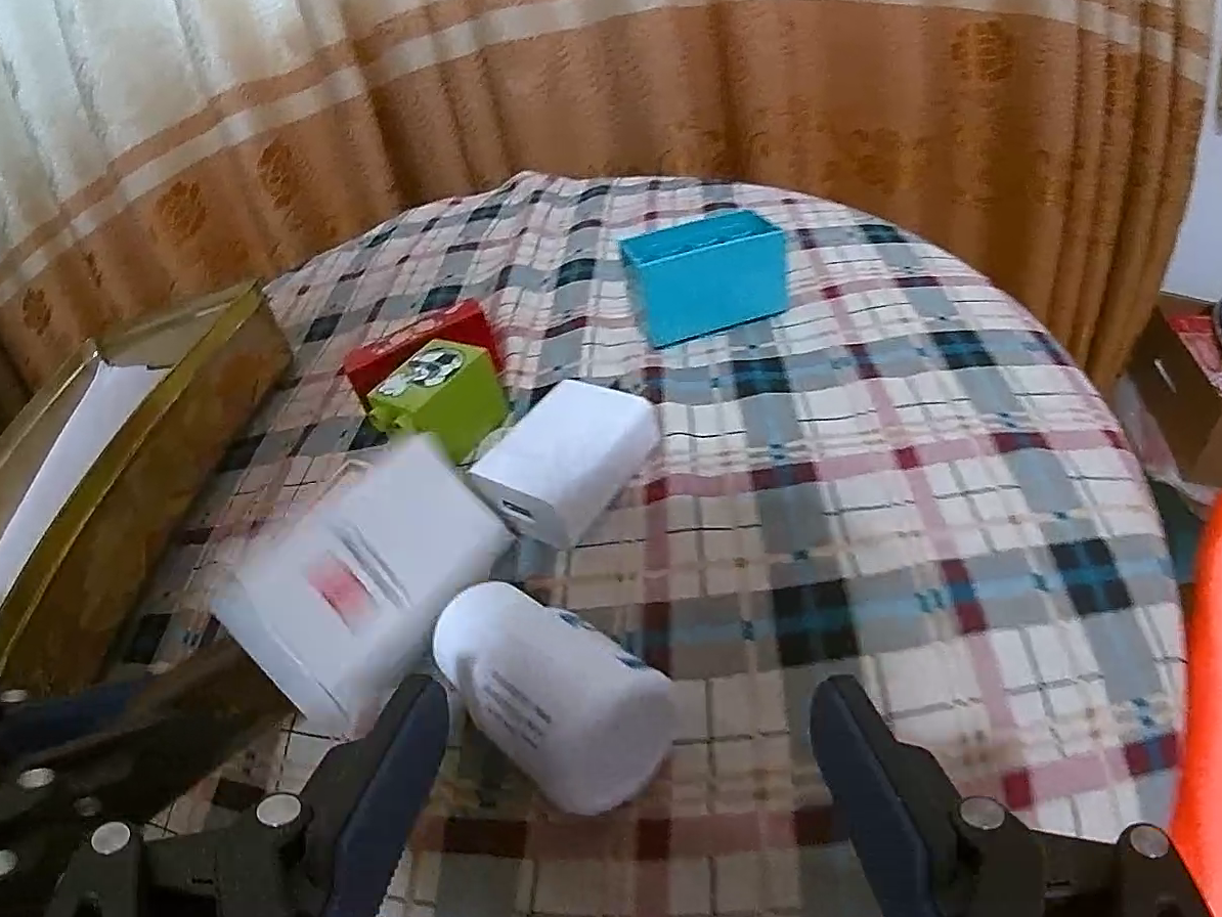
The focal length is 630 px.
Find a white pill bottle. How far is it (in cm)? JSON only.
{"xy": [581, 715], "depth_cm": 11.3}
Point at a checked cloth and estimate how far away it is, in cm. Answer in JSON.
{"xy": [888, 484], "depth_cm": 17.7}
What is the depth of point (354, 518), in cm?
14.5
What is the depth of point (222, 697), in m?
0.125
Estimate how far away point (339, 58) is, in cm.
44.8
